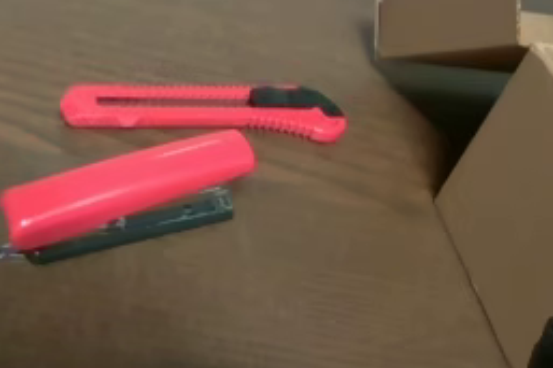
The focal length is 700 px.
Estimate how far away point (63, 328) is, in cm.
25.6
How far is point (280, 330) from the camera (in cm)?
27.6
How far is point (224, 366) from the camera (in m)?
0.26
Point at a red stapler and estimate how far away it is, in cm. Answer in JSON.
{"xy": [104, 207], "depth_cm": 26.6}
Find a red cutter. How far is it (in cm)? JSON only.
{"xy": [291, 110], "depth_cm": 36.1}
